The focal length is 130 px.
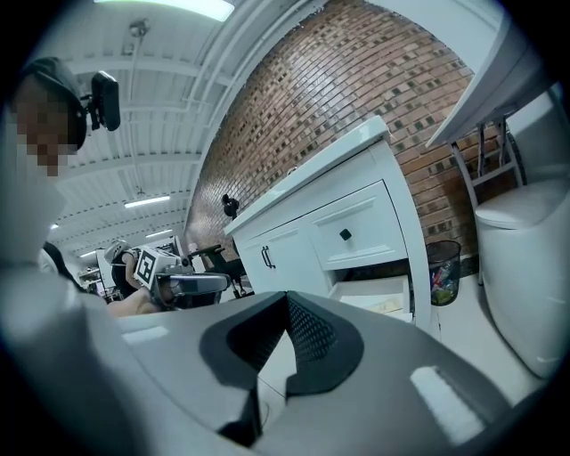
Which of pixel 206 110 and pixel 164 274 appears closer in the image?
pixel 164 274

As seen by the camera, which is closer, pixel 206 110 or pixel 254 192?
pixel 254 192

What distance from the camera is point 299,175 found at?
0.417 metres

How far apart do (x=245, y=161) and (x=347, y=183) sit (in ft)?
4.529

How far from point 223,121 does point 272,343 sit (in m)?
2.394

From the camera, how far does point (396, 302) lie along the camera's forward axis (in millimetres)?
300

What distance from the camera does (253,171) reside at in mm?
1351

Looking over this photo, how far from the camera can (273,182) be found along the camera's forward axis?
118.5 centimetres

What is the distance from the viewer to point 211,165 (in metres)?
2.078

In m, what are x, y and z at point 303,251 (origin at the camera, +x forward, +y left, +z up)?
(0.529, -0.067, -0.101)

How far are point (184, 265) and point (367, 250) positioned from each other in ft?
1.556

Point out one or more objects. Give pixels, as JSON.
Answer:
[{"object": "dark bin", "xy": [443, 267]}]

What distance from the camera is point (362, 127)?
260 mm

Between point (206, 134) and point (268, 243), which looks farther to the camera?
point (206, 134)

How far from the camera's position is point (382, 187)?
0.294 metres

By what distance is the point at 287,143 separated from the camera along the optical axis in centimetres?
98.9

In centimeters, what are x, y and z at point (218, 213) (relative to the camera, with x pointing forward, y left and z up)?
(222.5, 120.2, 23.0)

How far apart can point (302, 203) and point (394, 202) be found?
0.963 ft
